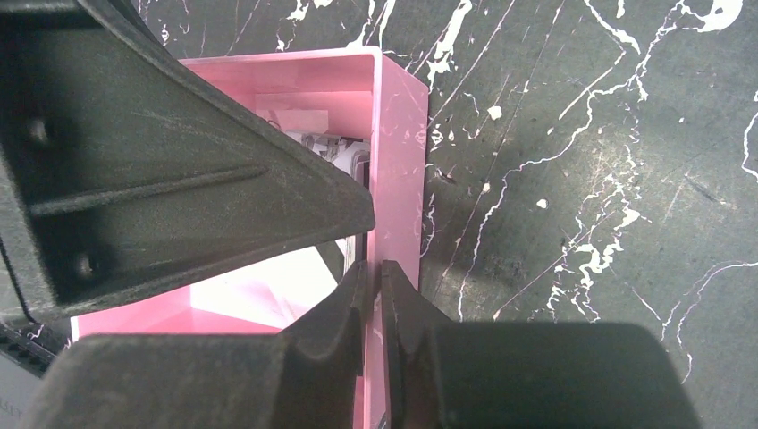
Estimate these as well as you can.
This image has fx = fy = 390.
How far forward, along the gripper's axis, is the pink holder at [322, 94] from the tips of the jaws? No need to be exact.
Approx. 0.10 m.
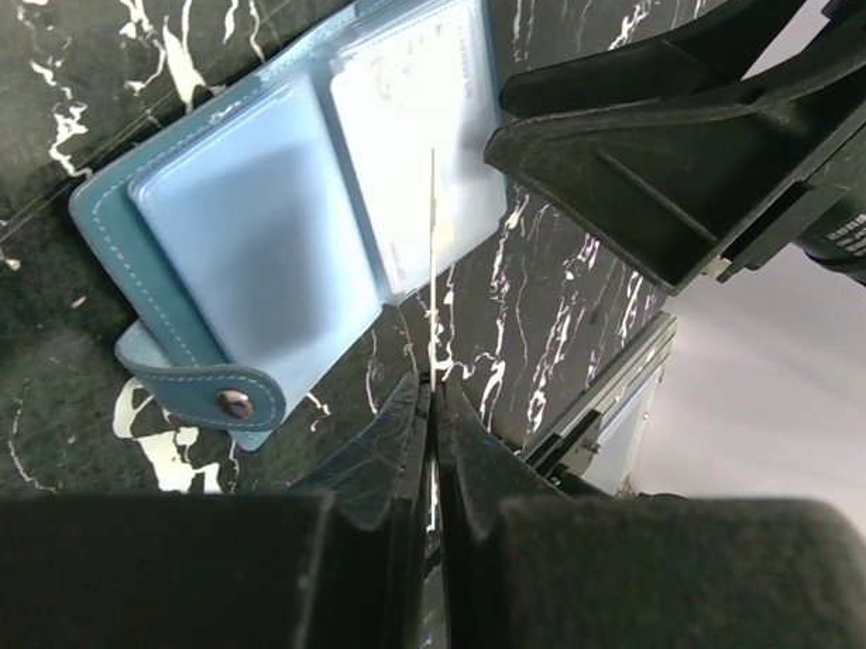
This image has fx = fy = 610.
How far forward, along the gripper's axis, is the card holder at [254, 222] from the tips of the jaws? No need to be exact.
Approx. 0.04 m.
